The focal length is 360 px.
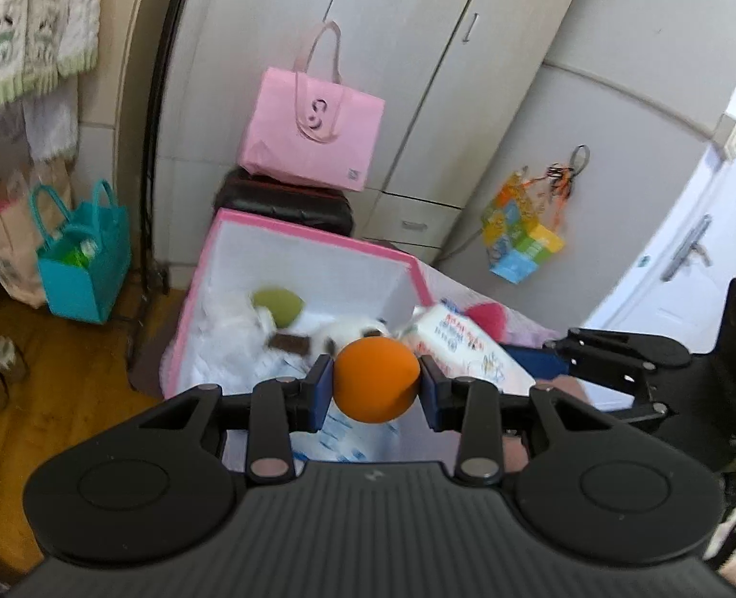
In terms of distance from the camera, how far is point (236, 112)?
0.795 metres

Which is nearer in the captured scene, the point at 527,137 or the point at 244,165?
the point at 244,165

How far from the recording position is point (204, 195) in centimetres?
93.7

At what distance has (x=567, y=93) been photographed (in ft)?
2.788

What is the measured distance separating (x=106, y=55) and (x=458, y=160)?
1.162 m

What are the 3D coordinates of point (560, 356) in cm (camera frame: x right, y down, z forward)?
(11.6, 3.6, 19.3)

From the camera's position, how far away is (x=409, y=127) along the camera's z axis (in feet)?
3.200

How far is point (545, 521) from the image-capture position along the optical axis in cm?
4.6

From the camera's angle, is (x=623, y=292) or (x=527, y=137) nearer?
(x=623, y=292)

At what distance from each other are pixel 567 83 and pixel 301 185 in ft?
2.907

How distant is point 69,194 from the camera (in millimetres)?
746

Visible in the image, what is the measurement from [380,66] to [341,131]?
0.231 metres

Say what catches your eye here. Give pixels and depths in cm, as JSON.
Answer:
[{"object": "orange ball", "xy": [374, 380], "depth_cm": 13.3}, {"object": "pink box", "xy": [291, 233], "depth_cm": 32.9}]

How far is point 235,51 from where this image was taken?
674 mm

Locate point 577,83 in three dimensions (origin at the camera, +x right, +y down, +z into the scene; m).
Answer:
(0.643, -0.648, 0.808)

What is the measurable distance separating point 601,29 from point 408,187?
869 mm

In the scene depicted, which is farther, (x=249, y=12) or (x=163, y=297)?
(x=163, y=297)

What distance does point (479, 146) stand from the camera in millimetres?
1088
